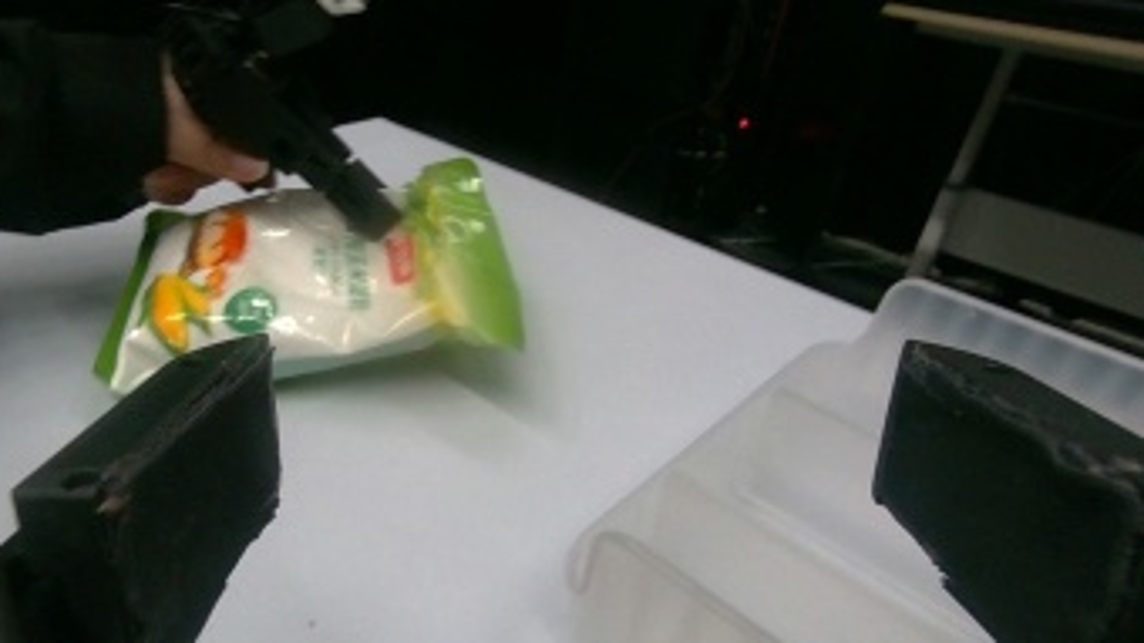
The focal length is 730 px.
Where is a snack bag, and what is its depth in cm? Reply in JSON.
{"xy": [250, 267], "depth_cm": 37.1}
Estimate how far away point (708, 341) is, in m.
0.45
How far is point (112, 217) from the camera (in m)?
0.38
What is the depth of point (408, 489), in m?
0.32
